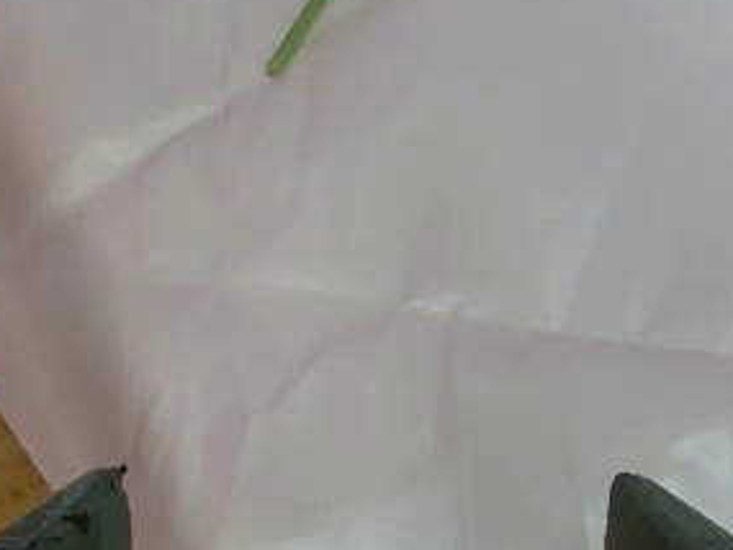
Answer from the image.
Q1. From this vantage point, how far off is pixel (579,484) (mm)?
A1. 336 mm

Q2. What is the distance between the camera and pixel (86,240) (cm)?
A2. 38.4 cm

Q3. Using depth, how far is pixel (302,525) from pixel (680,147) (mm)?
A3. 170 mm

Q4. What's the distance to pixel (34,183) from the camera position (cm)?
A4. 38.9 cm

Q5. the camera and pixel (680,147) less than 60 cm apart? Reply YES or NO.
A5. YES

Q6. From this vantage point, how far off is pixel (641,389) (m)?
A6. 0.341 m

